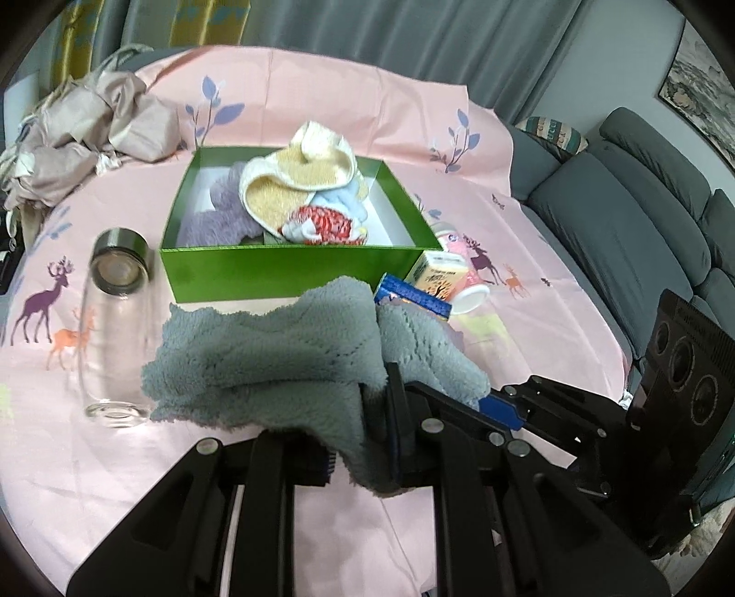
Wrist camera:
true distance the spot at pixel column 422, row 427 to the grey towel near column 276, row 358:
53 millimetres
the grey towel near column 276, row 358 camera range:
91 millimetres
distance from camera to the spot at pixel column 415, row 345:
138 millimetres
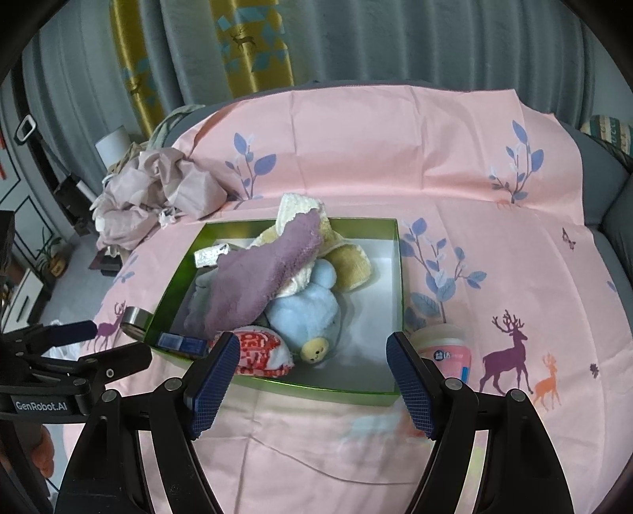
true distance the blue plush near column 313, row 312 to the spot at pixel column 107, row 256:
1453 millimetres
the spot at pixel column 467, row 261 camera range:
295 millimetres
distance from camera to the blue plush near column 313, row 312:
213 millimetres
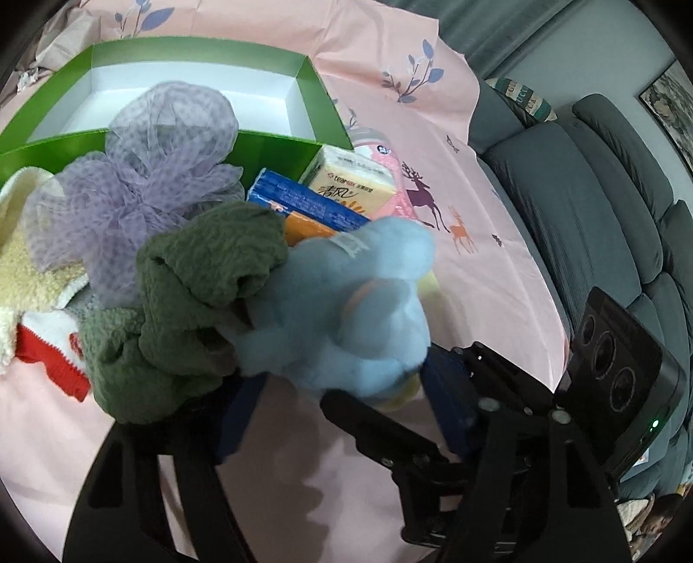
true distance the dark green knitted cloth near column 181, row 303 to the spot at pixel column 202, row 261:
12 millimetres
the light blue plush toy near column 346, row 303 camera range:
83 millimetres
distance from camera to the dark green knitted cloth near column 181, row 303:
58 millimetres
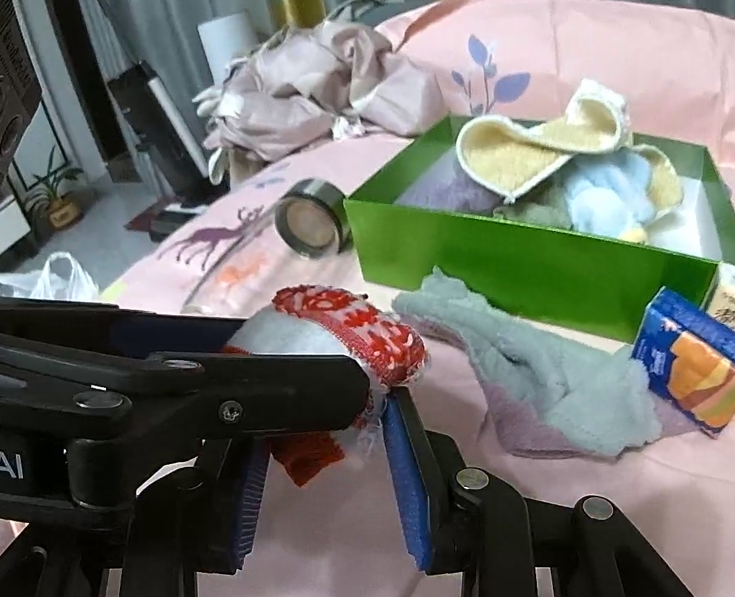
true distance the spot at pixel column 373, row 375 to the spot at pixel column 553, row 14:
599 millimetres
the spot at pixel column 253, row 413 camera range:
78 millimetres
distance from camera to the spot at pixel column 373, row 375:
110 millimetres
